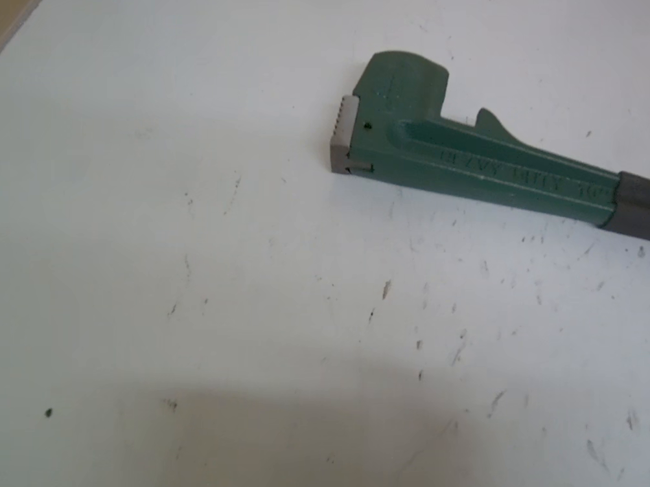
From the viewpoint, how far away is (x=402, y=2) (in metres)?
0.261

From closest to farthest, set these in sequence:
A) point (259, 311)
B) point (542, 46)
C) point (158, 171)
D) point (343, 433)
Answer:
point (343, 433)
point (259, 311)
point (158, 171)
point (542, 46)

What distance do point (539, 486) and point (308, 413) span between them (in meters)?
0.077

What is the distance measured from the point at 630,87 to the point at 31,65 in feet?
1.007

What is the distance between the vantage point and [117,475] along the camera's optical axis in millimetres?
140

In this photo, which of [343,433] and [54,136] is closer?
[343,433]

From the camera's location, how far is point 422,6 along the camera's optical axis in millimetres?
259

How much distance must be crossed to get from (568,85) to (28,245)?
25.7cm

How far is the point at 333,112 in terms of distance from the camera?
21.7cm

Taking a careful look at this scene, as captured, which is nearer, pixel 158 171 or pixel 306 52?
pixel 158 171

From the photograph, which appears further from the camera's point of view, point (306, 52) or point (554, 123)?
point (306, 52)

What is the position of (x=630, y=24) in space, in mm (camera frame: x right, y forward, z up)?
(181, 243, 121)

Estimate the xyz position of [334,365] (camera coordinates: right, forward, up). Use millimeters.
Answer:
(4, 152, -41)

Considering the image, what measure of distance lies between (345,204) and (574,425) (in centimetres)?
11.7

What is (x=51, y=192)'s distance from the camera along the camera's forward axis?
201 mm

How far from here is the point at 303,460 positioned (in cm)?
13.6

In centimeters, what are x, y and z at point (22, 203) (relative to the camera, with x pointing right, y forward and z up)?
(-12.2, 19.9, 1.5)

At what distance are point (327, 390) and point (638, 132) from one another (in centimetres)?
19.0

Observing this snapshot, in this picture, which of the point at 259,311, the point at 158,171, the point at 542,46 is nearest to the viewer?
the point at 259,311

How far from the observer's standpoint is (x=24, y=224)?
0.193 m

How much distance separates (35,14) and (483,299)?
27.6cm

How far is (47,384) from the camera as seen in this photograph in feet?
0.516

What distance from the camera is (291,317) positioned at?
0.533 ft
